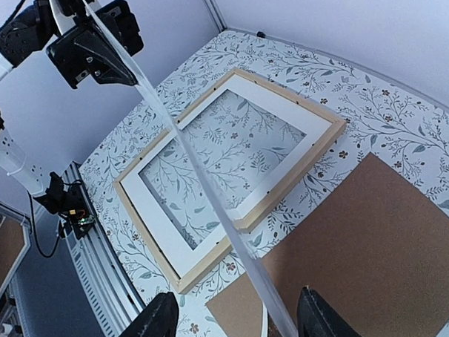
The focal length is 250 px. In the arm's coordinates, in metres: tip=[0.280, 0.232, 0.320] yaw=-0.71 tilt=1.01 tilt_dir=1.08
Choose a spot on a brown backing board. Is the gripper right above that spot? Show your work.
Brown backing board: pixel (380, 252)
Spot straight below the gripper: (302, 303)
Error right in the image ≈ 0.134 m
Error up in the image ≈ 0.061 m
Image right, in the arm's axes = (cos(yaw), sin(yaw)) = (cos(-0.71), sin(-0.71)) = (0.758, -0.652)
Image up, in the arm's axes = (-sin(yaw), cos(yaw)) = (0.652, 0.758)
Move = error right × image right + error up × image up = 0.134 × (0.758, -0.652) + 0.061 × (0.652, 0.758) = (0.141, -0.041) m
New position = tip + move = (0.280, 0.232) + (0.141, -0.041) = (0.421, 0.191) m
Length of the move = √(0.141² + (-0.041)²) = 0.147 m
Lined up (within 0.02 m)? 0.147 ≥ 0.02, so no
